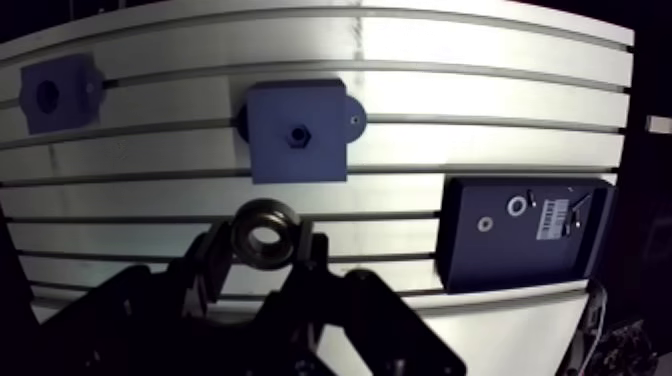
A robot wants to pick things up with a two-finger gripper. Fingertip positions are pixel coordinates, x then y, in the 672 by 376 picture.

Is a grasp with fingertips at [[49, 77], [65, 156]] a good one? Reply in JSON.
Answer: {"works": false, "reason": "finger_hits_object"}

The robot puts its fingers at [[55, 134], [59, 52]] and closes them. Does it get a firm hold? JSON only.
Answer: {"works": true}

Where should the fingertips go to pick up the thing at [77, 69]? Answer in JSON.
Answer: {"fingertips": [[56, 52], [64, 134]]}

